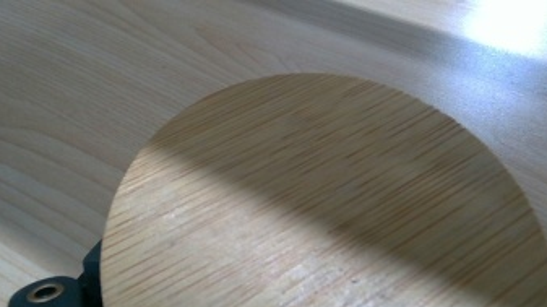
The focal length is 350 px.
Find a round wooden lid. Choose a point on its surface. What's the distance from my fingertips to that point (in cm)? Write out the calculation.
Where the fingertips would meet: pixel (291, 215), depth: about 11.2 cm
Round wooden lid: pixel (327, 228), depth: about 5.3 cm
Ahead = object depth - fingertip depth = 5.3 - 11.2 = -5.9 cm
Right of the fingertips: about 0.1 cm
Down from the fingertips: about -0.1 cm
Total distance = sqrt(ahead^2 + right^2 + down^2) = sqrt((-5.9)^2 + 0.1^2 + (-0.1)^2) = 5.9 cm
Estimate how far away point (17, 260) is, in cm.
14.2
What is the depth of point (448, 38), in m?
0.211
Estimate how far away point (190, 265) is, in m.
0.051
